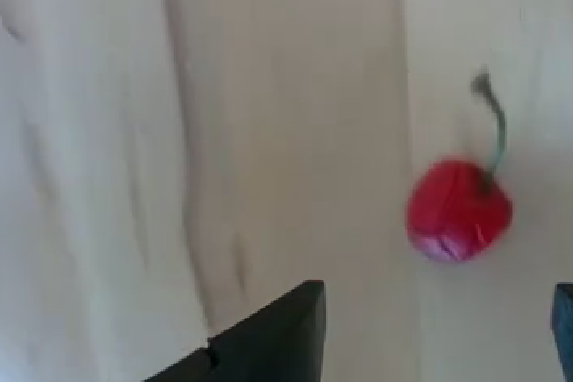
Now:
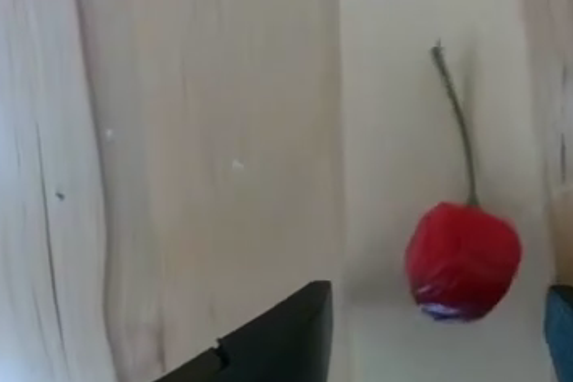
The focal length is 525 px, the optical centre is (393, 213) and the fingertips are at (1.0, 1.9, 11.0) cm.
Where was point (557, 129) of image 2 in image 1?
out of view
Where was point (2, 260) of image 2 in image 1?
[88, 191]
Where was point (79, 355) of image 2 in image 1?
[163, 273]
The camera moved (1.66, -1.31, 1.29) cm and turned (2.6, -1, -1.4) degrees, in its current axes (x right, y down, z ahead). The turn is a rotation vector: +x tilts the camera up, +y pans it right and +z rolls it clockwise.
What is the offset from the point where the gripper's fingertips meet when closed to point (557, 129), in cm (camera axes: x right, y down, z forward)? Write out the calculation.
Same point in image 1: out of view, so can't triangulate
Depth: about 10.5 cm
Right of the camera = (x - centre x) * depth / focal length = (557 - 393) * 10.5 / 525 = 3.3 cm
Down from the camera = (y - centre y) * depth / focal length = (129 - 213) * 10.5 / 525 = -1.7 cm
Offset = (right, down, depth) - fingertips = (3.3, -1.7, 10.5) - (1.0, 1.9, 11.0) = (2.3, -3.6, -0.5) cm
Between the fingers? no
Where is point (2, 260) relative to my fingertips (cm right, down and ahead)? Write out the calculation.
Same point in image 1: (88, 191)
Lens distortion: small
Without the rotation = (88, 191) rotated by (-2.6, 1, 1.4) degrees = (101, 208)
Shift in x = 101 - 2 = 99 px
Pixels from centre = 101 - 393 = -292 px
Depth = (focal length * move right - pixels from centre * move ahead) / shift = (525 * 1.66 - (-292) * 1.29) / 99 = (871.5 - (-376.68)) / 99 = 1248.18 / 99 = 12.6 cm
Right of the camera = (x - centre x) * depth / focal length = (2 - 393) * 12.6 / 525 = -9.4 cm
Down from the camera = (y - centre y) * depth / focal length = (260 - 213) * 12.6 / 525 = 1.1 cm
Offset = (right, down, depth) - fingertips = (-9.4, 1.1, 12.6) - (1.0, 1.9, 11.0) = (-10.4, -0.8, 1.6) cm
Between the fingers? no
